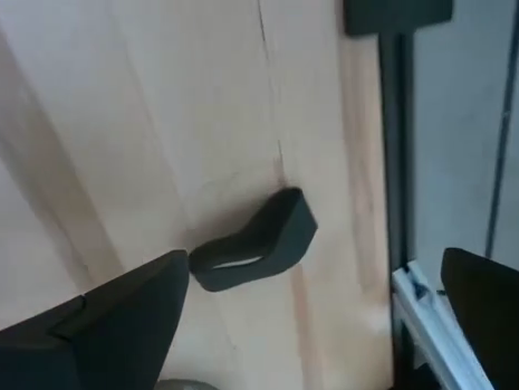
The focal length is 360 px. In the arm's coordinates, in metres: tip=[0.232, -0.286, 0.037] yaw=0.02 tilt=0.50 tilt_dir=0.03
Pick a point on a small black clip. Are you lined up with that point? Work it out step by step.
Small black clip: at (255, 239)
Going straight down, the gripper lands at: (249, 208)
Error right in the image: about -0.002 m
Error up in the image: about -0.010 m
Image right, in the arm's axes = (cos(yaw), sin(yaw)) = (cos(0.02), sin(0.02)) = (1.000, 0.020)
Image up, in the arm's axes = (-sin(yaw), cos(yaw)) = (-0.020, 1.000)
Move = error right * image right + error up * image up = -0.002 * (1.000, 0.020) + (-0.010) * (-0.020, 1.000) = (-0.002, -0.010) m
New position = tip + move = (0.232, -0.286) + (-0.002, -0.010) = (0.230, -0.296) m
Length of the move = sqrt((-0.002)^2 + (-0.010)^2) = 0.010 m
Lined up (within 0.02 m)? 0.010 < 0.02, so yes
